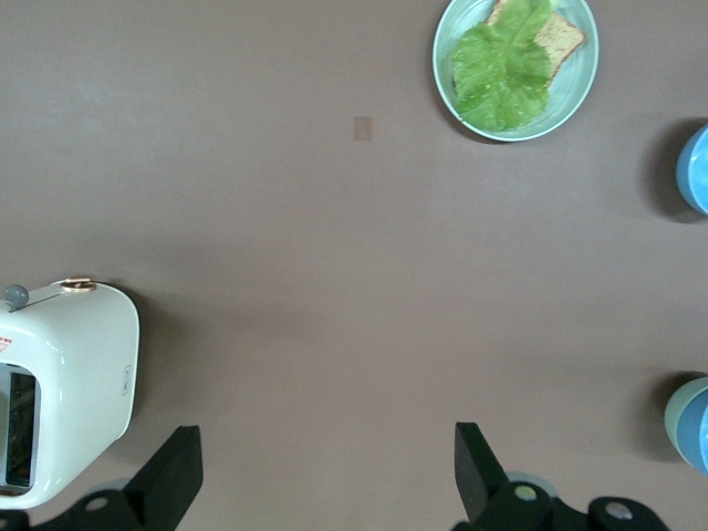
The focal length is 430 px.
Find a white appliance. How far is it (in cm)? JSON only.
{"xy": [70, 332], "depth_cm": 45.5}
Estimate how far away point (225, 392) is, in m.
0.612
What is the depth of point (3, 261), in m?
0.582
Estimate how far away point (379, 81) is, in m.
0.538
